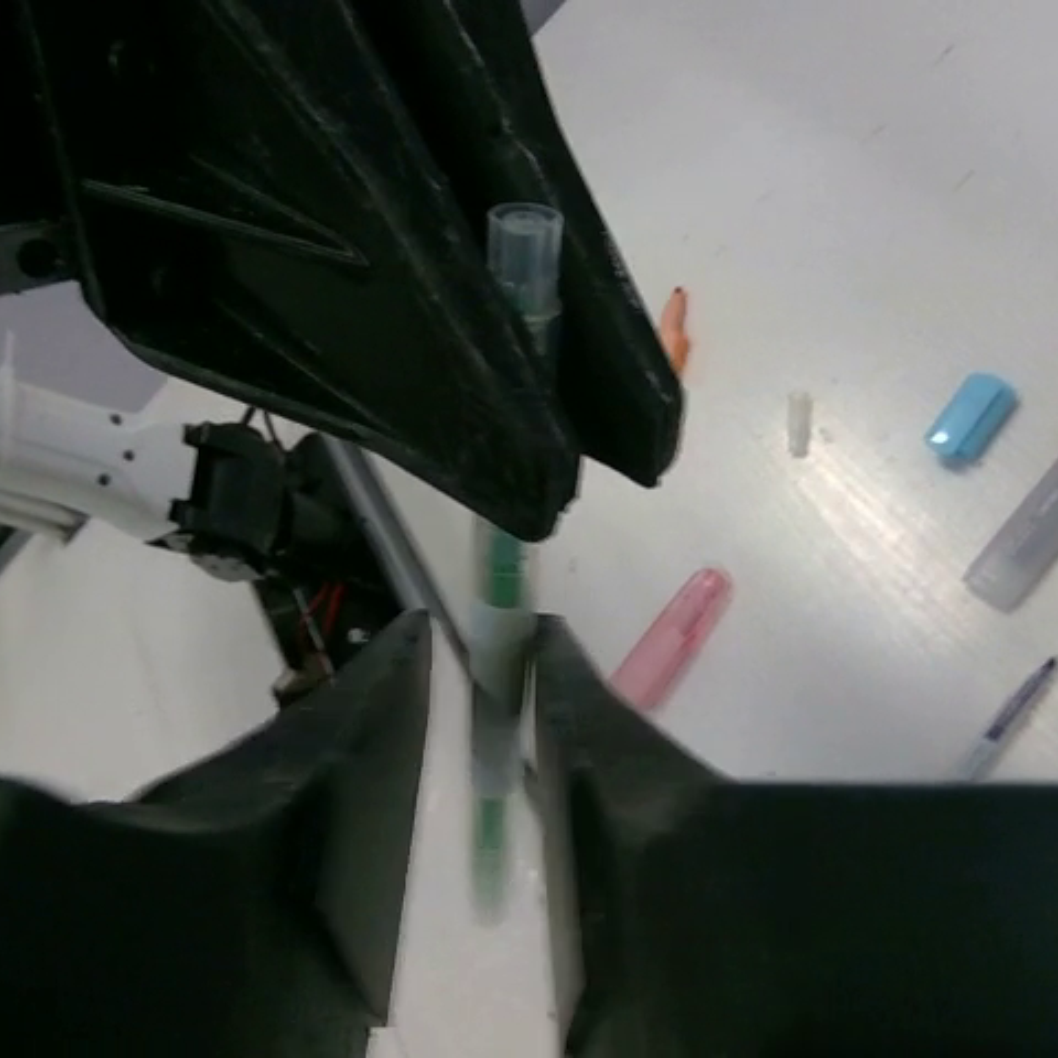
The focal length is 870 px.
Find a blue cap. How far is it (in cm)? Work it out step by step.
Pixel: (970, 419)
Endpoints: (943, 458), (999, 379)
Apparent size = √((999 - 943)² + (458 - 379)²) = 97 px
Actual size ≈ 4.5 cm
Distance = focal length × actual size / apparent size = 870 × 4.5 / 97 = 40.4 cm
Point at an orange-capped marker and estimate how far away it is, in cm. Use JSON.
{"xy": [673, 318], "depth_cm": 52.3}
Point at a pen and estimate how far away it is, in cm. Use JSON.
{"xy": [986, 750], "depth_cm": 37.0}
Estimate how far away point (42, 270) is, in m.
0.130
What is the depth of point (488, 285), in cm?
9.3
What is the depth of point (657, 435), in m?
0.101
